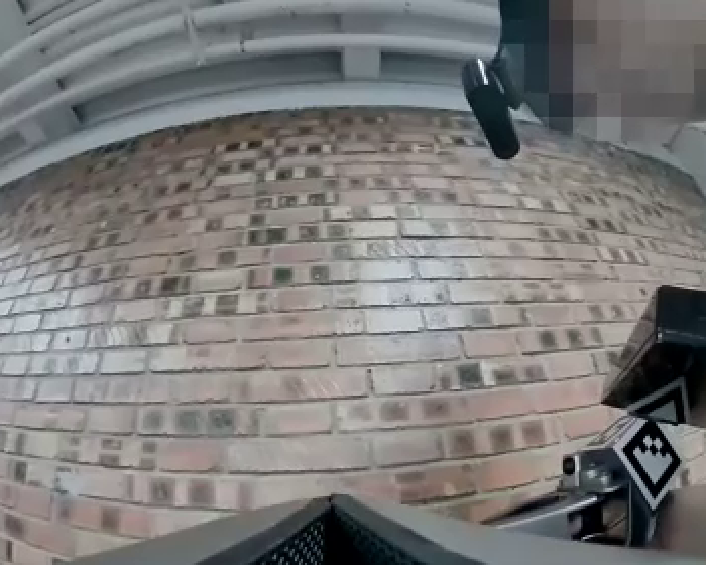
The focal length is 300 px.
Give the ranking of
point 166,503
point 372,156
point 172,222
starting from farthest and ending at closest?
1. point 372,156
2. point 172,222
3. point 166,503

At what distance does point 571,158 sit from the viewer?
40.82 inches

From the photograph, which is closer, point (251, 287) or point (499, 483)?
point (499, 483)

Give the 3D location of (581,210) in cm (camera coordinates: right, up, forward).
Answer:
(71.3, 24.9, 84.6)

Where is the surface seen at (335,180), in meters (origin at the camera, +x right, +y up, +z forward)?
(-0.045, 0.281, 0.834)

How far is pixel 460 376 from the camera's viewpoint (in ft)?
1.719

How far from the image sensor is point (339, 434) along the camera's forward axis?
1.493ft

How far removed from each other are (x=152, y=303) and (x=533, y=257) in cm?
90.0

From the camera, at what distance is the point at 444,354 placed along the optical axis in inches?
21.59

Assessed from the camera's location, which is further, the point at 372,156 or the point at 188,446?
the point at 372,156

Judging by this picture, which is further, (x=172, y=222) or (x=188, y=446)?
(x=172, y=222)

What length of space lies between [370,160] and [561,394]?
2.557 ft

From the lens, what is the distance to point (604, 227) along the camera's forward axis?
81.5cm

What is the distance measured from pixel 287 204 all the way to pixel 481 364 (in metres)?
0.588

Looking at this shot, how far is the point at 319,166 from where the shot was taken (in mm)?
873

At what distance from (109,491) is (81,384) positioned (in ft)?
0.778

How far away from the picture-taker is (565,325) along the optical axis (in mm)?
600

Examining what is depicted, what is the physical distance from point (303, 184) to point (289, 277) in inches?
12.43

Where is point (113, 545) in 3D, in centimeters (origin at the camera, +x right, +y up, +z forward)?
(-41.1, -43.0, 30.6)

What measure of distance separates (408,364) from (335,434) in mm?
183

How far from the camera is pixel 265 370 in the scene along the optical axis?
0.518 metres

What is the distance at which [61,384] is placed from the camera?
46.8cm

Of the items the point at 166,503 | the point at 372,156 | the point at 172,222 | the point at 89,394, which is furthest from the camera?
the point at 372,156
